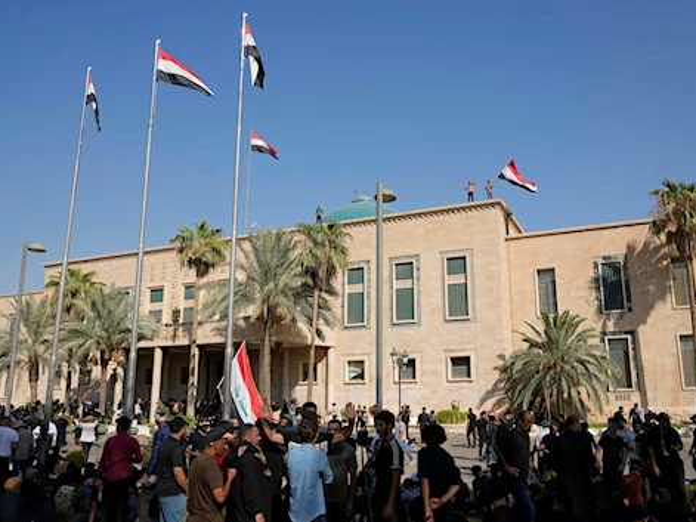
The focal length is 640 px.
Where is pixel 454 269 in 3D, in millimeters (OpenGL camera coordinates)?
(5773, -482, -34355)

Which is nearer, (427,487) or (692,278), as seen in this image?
(427,487)

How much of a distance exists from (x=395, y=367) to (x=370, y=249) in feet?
23.3

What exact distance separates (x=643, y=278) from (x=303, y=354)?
61.4 feet

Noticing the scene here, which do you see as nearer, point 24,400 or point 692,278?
point 692,278

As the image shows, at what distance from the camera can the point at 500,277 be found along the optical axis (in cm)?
3281

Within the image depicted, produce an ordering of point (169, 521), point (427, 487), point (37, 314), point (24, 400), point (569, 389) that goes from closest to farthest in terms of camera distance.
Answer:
point (427, 487), point (169, 521), point (569, 389), point (37, 314), point (24, 400)

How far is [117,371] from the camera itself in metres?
40.8

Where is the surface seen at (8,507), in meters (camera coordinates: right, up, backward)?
(-3.60, -2.62, -6.88)

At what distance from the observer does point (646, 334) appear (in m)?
30.2

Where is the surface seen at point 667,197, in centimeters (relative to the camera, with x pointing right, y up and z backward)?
(1438, 286, -2823)

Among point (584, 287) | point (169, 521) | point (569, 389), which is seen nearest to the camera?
point (169, 521)

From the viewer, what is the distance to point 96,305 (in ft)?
116

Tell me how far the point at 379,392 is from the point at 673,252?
2254 centimetres

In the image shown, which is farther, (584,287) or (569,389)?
(584,287)

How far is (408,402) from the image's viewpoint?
33286mm

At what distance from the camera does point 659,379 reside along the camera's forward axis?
29.4m

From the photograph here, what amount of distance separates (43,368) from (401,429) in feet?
99.8

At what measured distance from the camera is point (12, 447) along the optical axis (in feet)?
38.4

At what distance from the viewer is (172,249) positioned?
42827mm

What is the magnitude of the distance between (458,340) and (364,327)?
5.65 m

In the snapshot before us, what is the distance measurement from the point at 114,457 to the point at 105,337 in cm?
2868

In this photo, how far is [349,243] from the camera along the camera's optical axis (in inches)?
1478
